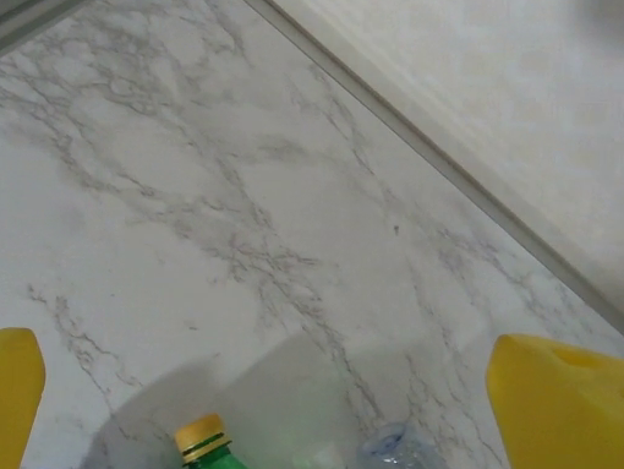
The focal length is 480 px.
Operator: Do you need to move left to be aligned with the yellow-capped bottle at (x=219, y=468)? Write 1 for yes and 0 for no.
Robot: 1
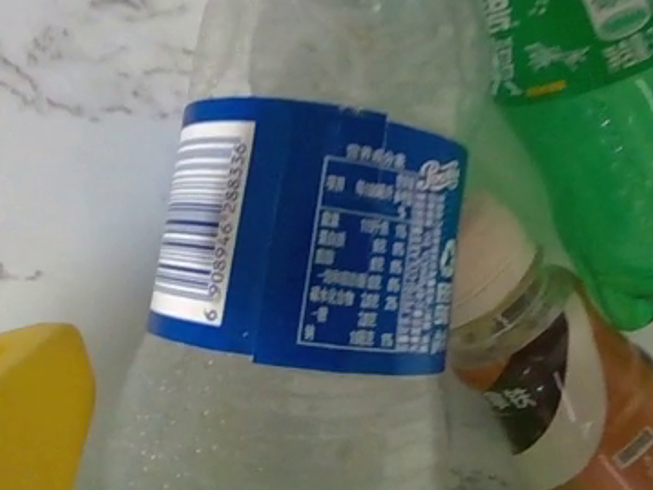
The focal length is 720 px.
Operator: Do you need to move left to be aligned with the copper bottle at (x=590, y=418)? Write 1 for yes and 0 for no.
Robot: 0
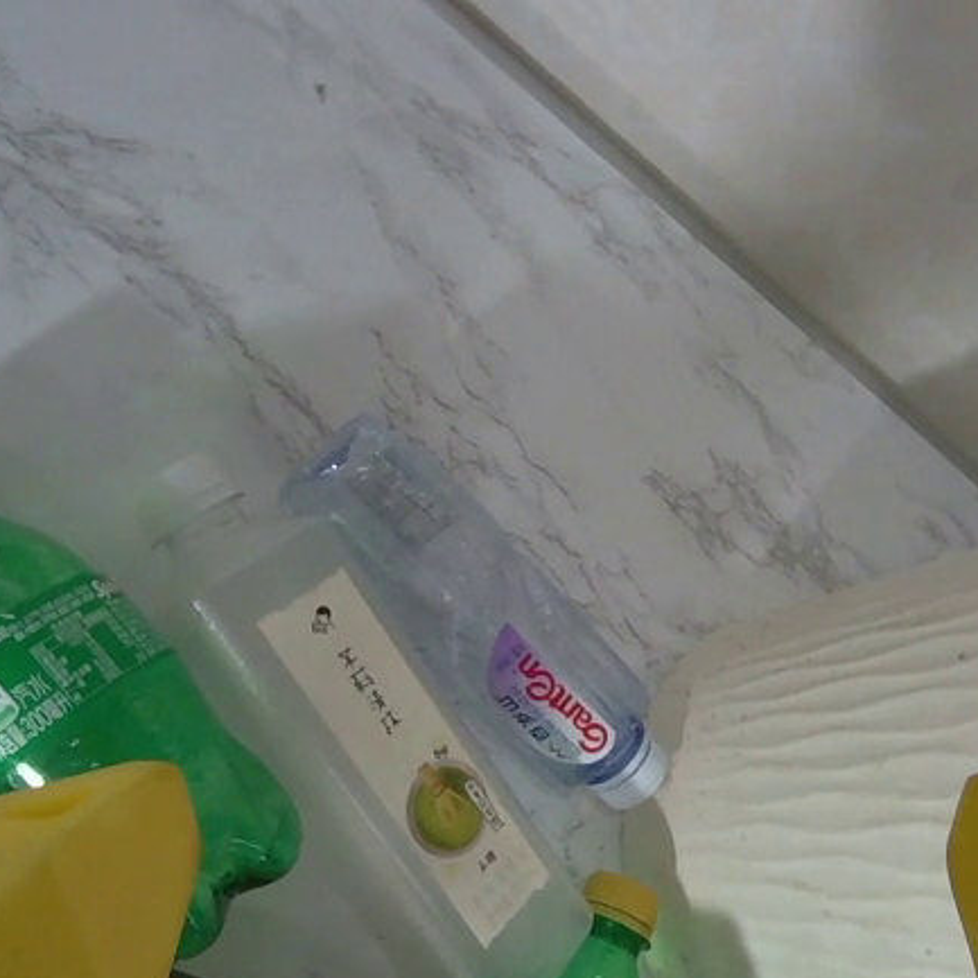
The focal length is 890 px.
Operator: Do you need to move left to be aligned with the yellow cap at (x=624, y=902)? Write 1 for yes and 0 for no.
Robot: 0
